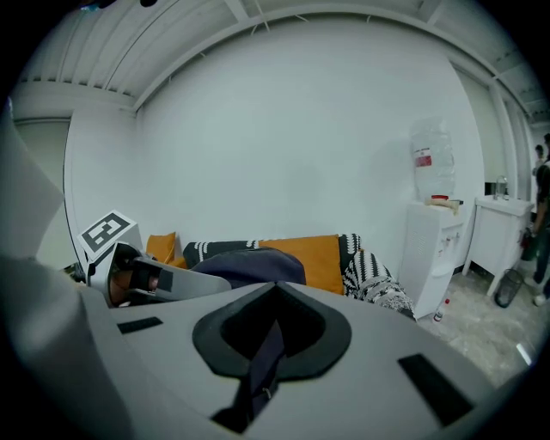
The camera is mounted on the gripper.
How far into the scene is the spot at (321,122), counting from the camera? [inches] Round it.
29 inches
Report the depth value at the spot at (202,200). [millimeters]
1072 millimeters
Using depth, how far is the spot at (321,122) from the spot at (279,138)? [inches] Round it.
12 inches
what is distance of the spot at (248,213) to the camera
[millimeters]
991 millimeters
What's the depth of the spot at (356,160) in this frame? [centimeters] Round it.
74 centimeters
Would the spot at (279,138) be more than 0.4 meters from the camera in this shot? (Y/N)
Y
